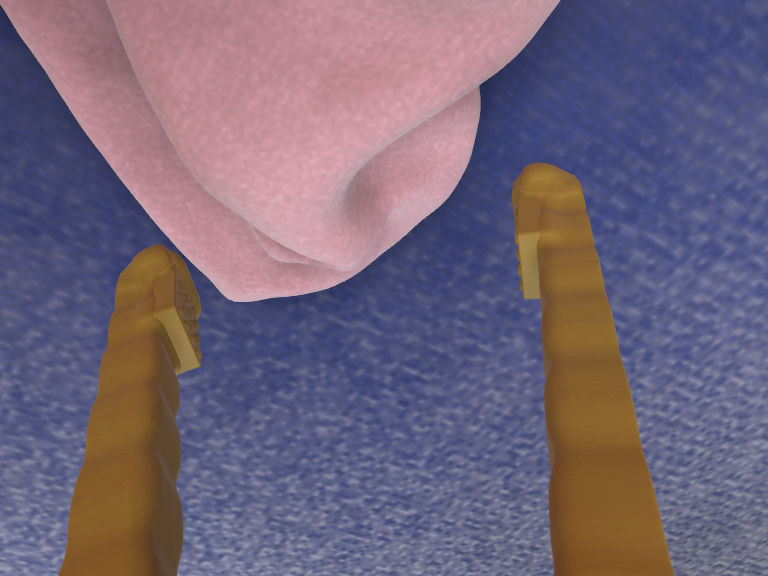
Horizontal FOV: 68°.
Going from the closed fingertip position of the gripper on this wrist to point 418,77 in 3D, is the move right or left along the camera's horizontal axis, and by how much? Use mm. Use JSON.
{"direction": "right", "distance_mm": 19}

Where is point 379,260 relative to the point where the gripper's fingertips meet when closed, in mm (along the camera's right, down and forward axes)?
(8, 2, 75)

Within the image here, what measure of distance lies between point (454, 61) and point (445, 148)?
53 mm

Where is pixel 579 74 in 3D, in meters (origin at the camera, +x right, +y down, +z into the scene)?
(0.071, -0.078, 0.209)

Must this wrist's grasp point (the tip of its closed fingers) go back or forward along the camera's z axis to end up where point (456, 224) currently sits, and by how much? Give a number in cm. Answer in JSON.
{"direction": "forward", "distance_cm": 6.8}

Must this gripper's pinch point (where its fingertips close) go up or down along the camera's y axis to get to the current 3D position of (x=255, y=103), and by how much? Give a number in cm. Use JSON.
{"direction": "up", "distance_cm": 3.4}

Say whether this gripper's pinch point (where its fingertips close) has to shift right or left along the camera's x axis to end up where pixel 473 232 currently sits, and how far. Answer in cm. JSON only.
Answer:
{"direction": "right", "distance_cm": 4.8}

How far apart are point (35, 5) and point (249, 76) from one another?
0.246 ft

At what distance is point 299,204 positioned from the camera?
0.16 meters

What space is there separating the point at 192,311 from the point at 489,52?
10.5cm

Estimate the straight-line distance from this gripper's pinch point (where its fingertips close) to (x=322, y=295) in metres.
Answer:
0.09

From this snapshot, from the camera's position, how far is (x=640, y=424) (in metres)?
0.33

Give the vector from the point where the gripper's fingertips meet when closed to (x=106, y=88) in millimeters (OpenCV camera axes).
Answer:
(-78, -49, 9)

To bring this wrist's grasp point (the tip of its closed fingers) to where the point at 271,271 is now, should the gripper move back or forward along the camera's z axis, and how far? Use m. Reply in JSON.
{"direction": "forward", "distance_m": 0.046}

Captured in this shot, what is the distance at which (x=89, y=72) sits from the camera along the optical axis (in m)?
0.18

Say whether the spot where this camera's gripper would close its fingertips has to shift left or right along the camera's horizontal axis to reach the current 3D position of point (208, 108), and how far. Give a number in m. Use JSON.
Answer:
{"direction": "left", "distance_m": 0.036}

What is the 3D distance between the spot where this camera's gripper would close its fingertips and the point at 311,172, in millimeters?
26

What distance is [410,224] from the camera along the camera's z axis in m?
0.22

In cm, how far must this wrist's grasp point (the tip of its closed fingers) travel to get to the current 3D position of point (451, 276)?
9.3

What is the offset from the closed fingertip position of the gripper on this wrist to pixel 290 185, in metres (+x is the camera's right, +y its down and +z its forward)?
(-0.016, -0.014, -0.015)
